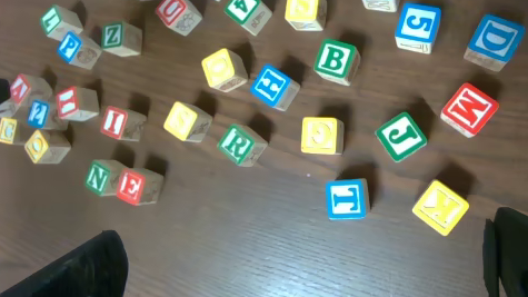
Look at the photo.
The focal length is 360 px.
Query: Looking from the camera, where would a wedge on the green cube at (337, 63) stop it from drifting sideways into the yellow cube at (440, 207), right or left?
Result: right
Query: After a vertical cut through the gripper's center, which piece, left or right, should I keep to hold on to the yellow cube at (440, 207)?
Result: right
